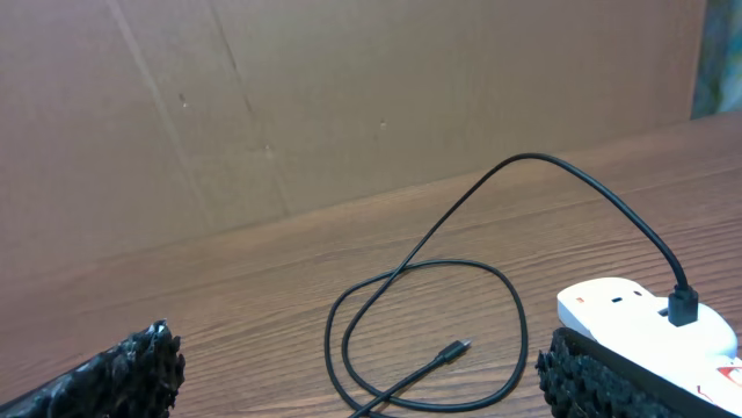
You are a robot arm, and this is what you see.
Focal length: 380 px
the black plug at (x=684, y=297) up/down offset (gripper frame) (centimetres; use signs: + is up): -6.0
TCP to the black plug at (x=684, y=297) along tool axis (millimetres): 97
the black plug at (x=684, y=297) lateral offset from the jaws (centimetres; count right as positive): 17.5
